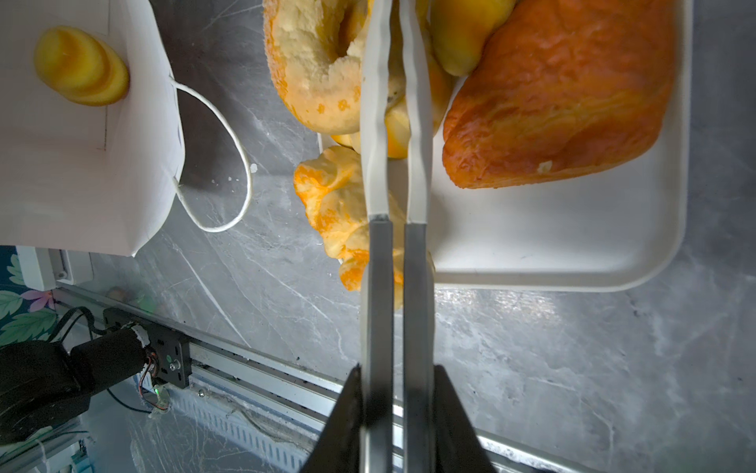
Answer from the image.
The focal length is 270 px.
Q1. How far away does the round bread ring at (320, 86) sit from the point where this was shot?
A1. 5.0 inches

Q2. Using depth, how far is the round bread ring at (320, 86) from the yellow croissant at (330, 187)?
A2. 2.1 inches

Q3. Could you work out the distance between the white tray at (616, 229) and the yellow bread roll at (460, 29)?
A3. 5.4 inches

